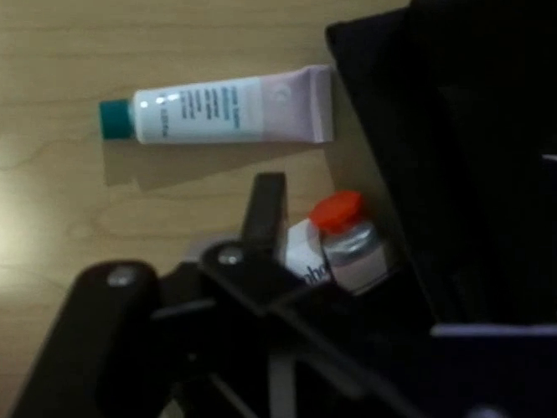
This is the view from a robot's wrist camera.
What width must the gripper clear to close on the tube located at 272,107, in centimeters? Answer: 1.8
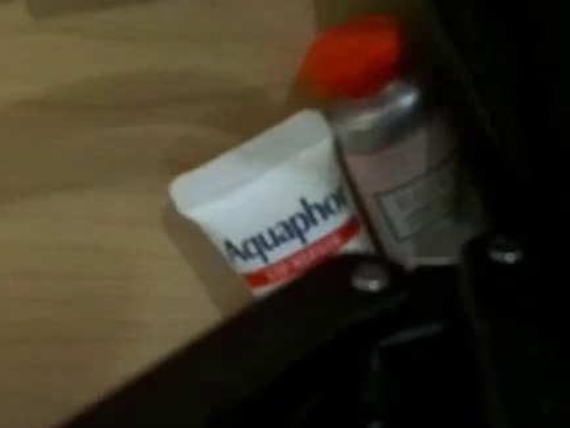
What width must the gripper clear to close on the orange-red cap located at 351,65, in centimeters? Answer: 1.7
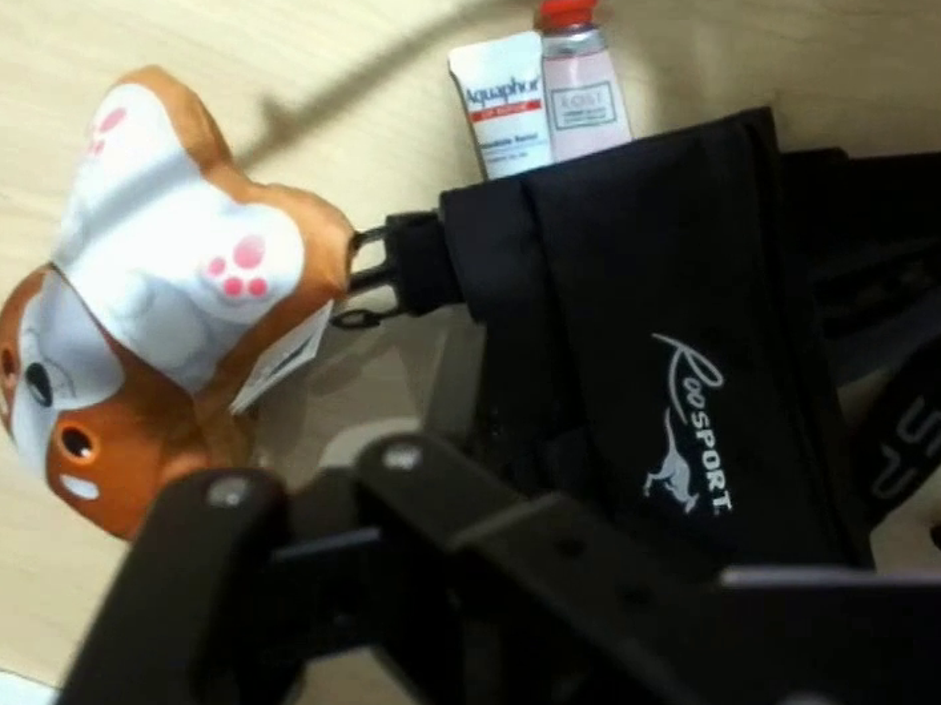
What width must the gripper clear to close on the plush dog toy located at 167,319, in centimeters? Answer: 7.1
